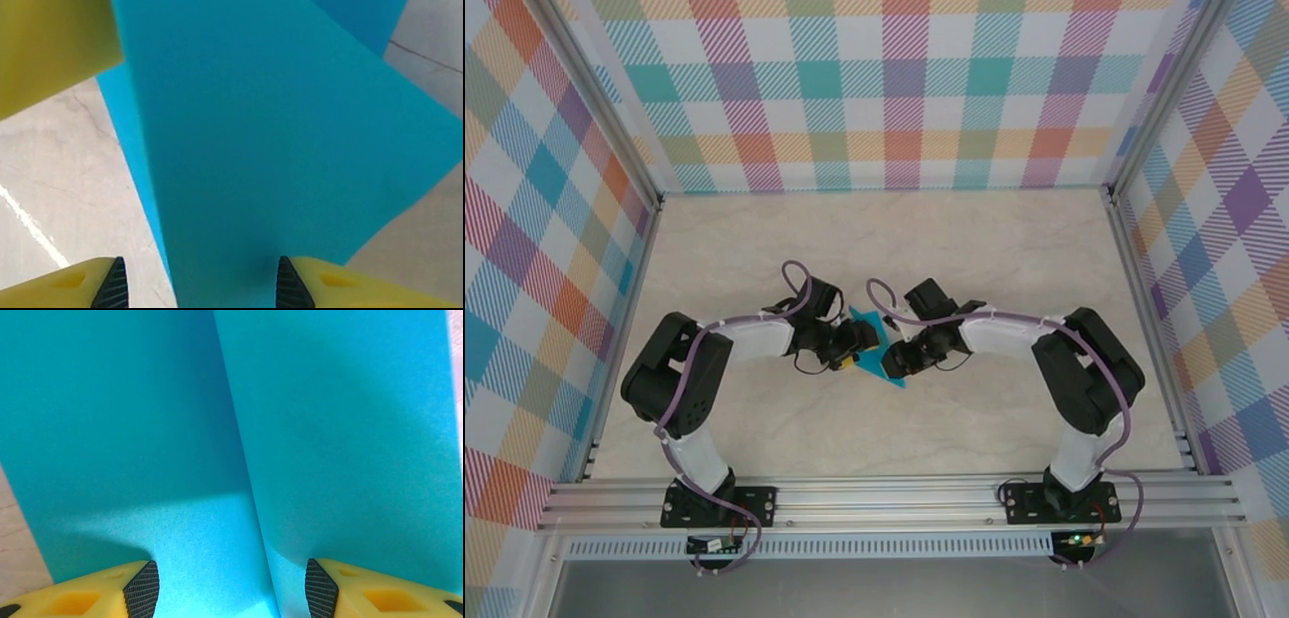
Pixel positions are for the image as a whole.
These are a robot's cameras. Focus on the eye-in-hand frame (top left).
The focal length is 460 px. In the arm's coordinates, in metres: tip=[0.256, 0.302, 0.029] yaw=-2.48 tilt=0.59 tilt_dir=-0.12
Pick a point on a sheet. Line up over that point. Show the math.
Sheet: pixel (293, 130)
Going straight down, the gripper lands at: (209, 273)
Offset right in the picture ≈ 0.019 m
Offset up in the picture ≈ 0.031 m
Picture right, in the arm's axes = (cos(yaw), sin(yaw)) = (cos(-2.48), sin(-2.48)) = (-0.789, -0.614)
Picture up, in the arm's axes = (-sin(yaw), cos(yaw)) = (0.614, -0.789)
Move = offset right · picture right + offset up · picture up = 0.019 · (-0.789, -0.614) + 0.031 · (0.614, -0.789) = (0.004, -0.036) m
Goal = tip + move = (0.256, 0.302) + (0.004, -0.036) = (0.260, 0.266) m
Distance to move = √(0.004² + (-0.036)²) = 0.036 m
Lined up before the move (within 0.02 m)? 0.036 ≥ 0.02, so no
